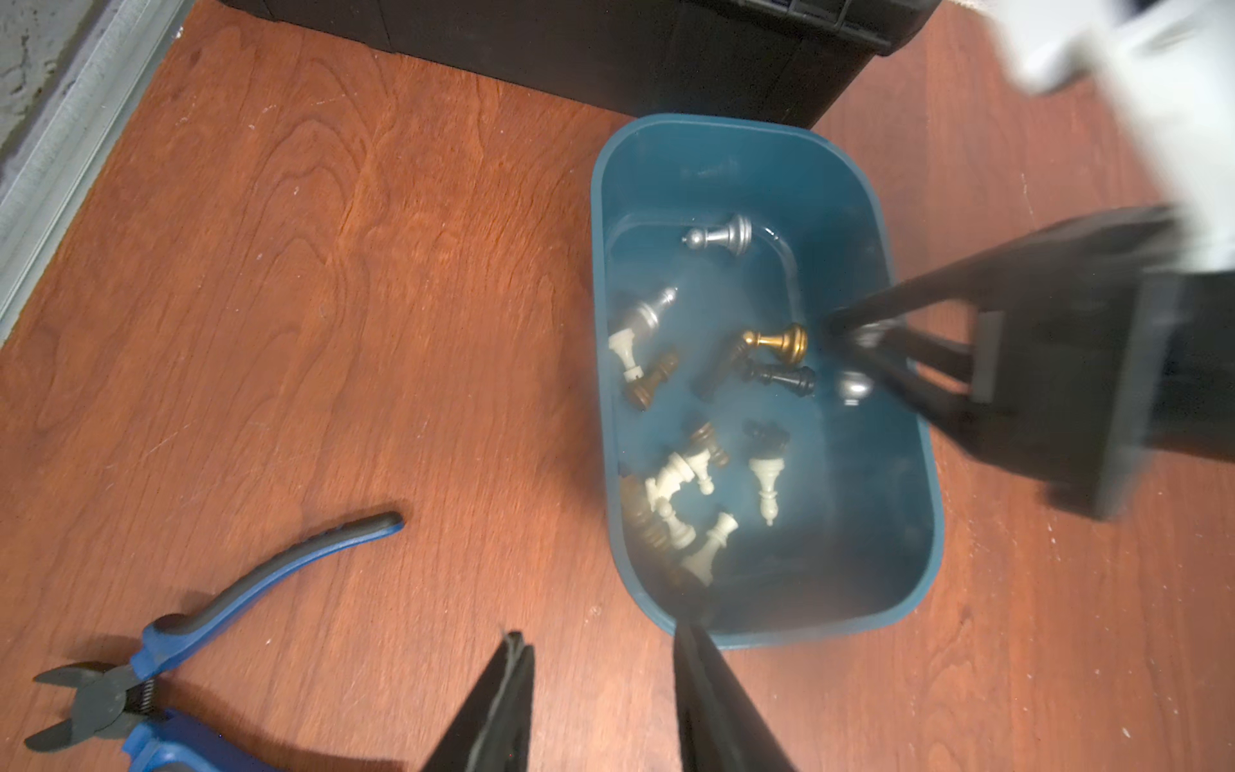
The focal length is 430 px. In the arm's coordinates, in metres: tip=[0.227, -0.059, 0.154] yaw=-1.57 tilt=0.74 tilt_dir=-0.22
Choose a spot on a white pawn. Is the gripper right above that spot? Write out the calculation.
White pawn: at (696, 564)
Where the gripper would land: (557, 562)
Gap right in the picture: about 0.074 m
Gap up in the picture: about -0.001 m
Picture right, in the arm's axes = (cos(yaw), sin(yaw)) = (cos(-1.57), sin(-1.57)) = (0.001, -1.000)
Picture up, in the arm's axes = (-sin(yaw), cos(yaw)) = (1.000, 0.001)
Move = gap right * picture right + gap up * picture up = 0.074 * (0.001, -1.000) + (-0.001) * (1.000, 0.001) = (-0.001, -0.074) m
Goal = tip + move = (0.227, -0.059) + (-0.001, -0.074) = (0.226, -0.133) m
Length of the move = sqrt((-0.001)^2 + (-0.074)^2) = 0.074 m
Lined up (within 0.02 m)? 0.074 >= 0.02, so no
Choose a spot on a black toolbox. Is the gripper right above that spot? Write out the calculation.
Black toolbox: at (765, 60)
Where the gripper would land: (557, 562)
Gap right in the picture: about 0.106 m
Gap up in the picture: about 0.260 m
Picture right, in the arm's axes = (cos(yaw), sin(yaw)) = (cos(-1.57), sin(-1.57)) = (0.001, -1.000)
Picture up, in the arm's axes = (-sin(yaw), cos(yaw)) = (1.000, 0.001)
Move = gap right * picture right + gap up * picture up = 0.106 * (0.001, -1.000) + 0.260 * (1.000, 0.001) = (0.260, -0.106) m
Goal = tip + move = (0.227, -0.059) + (0.260, -0.106) = (0.487, -0.165) m
Length of the move = sqrt(0.260^2 + (-0.106)^2) = 0.281 m
Lined up (within 0.02 m)? 0.281 >= 0.02, so no
